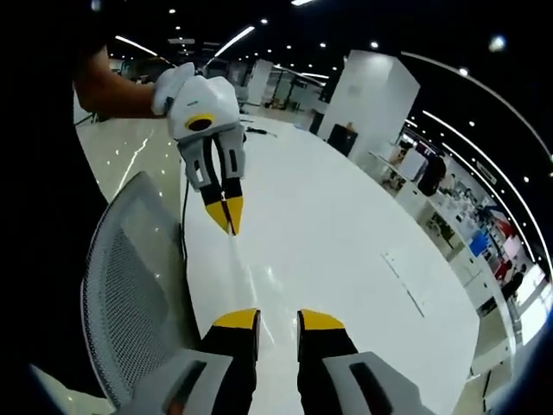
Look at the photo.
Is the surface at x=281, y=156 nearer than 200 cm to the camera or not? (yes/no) Yes
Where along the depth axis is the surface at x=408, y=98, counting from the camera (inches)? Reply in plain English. The camera is separated from the surface at x=408, y=98 by 66.6 in.
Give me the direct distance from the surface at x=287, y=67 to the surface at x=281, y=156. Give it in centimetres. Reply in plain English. Straight-line distance, the surface at x=287, y=67 to the surface at x=281, y=156: 568.2 cm.
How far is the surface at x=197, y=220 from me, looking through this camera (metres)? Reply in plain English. From the lens, the surface at x=197, y=220 is about 0.420 m away.
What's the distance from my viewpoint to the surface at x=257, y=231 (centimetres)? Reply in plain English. The estimated depth of the surface at x=257, y=231 from the camera is 45.9 cm.
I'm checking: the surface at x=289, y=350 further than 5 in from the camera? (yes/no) Yes
